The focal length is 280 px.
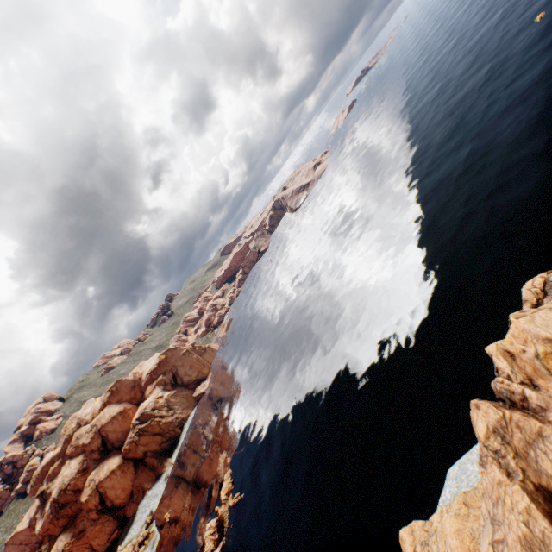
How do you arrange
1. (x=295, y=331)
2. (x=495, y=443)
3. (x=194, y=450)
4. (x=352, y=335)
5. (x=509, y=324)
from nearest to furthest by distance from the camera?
(x=495, y=443) → (x=509, y=324) → (x=352, y=335) → (x=295, y=331) → (x=194, y=450)

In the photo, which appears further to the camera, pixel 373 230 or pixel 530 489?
pixel 373 230

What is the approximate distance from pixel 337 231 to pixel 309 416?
5172 centimetres

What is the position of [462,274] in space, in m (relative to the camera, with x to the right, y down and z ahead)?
(23.34, -0.16, 34.50)

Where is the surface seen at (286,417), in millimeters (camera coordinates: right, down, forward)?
(1898, 24828, 48594)

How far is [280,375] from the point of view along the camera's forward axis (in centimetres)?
5903

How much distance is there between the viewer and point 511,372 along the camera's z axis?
44.4 ft

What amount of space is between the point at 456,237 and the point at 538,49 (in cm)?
4070

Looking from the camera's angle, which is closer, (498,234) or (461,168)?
(498,234)

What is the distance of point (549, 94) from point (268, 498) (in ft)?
234

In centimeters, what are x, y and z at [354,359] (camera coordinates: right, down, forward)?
(1201, 1281, 4247)

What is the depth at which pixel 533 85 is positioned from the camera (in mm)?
43719

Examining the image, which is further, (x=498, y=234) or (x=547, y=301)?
(x=498, y=234)

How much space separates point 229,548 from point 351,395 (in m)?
30.2

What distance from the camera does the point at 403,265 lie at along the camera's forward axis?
45.5m

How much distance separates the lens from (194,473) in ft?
221

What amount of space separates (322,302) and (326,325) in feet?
27.5

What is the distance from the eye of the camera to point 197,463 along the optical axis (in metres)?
69.4

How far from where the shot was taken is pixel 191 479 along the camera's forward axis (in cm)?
6650

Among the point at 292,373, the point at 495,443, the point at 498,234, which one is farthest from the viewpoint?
the point at 292,373

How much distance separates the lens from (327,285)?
213 feet

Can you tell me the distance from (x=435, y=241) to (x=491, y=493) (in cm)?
3584

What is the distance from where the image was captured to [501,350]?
14.3 m
